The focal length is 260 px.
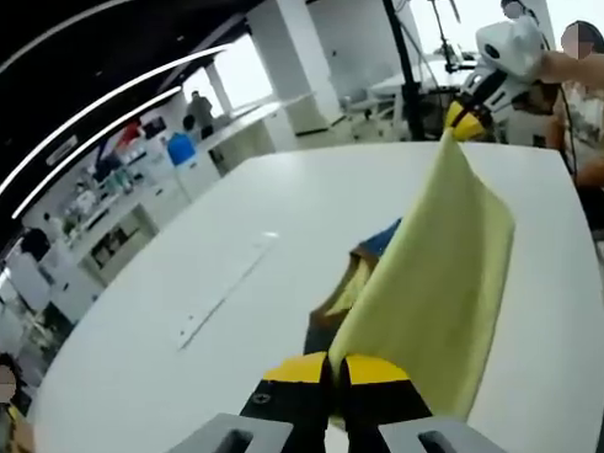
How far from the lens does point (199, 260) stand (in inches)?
22.99

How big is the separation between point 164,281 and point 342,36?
4.996 m

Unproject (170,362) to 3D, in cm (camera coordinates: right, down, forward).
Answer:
(-23.0, 22.0, 35.7)

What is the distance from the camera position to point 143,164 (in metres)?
2.037

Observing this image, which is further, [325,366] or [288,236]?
[288,236]

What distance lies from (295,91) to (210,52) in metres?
2.637

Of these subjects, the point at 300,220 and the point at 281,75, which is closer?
the point at 300,220

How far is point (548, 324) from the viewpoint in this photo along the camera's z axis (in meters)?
0.174

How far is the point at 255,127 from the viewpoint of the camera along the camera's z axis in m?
2.918

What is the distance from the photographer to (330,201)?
565 mm

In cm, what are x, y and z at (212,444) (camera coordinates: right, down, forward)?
(-2.5, 5.5, 4.7)

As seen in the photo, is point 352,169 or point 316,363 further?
point 352,169

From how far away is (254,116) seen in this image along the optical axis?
10.560ft

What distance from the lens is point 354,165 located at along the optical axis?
67.8 cm

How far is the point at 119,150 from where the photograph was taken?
14.710 feet

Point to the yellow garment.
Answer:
(445, 287)

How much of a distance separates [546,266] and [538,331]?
4.10 inches

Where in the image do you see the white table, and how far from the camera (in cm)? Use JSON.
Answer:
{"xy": [150, 348], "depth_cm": 40.0}

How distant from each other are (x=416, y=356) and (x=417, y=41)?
4.828m
